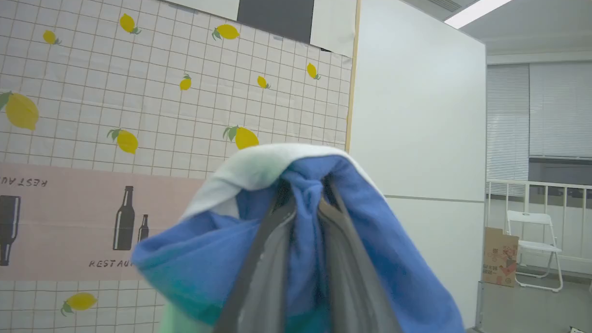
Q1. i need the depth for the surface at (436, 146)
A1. Roughly 115.7 cm.

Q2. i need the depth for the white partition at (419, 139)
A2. Roughly 110.7 cm.

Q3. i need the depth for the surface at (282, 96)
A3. Roughly 83.2 cm.

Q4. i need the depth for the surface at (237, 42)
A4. Roughly 77.2 cm.

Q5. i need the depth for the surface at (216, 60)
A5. Roughly 75.2 cm.

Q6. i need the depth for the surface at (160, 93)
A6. Roughly 70.1 cm.

